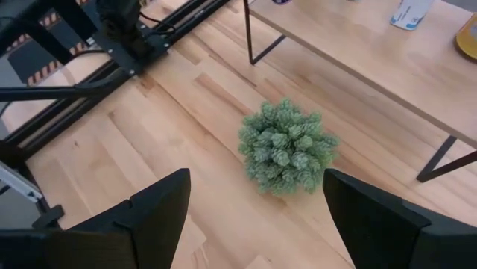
Going from the top of the image toward the bottom, which do you get to later: the plant or the white bottle at [413, 18]? Format: JSON
=> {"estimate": "the plant"}
Between the claim that the plant is further left than the white bottle at [413, 18] and the claim that the white bottle at [413, 18] is further left than the plant, which is mistaken, the second claim or the first claim? Format: JSON
=> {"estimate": "the second claim"}
Which side border of the image, left or right, has less space between it and the white bottle at [413, 18]? Format: JSON
=> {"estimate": "right"}
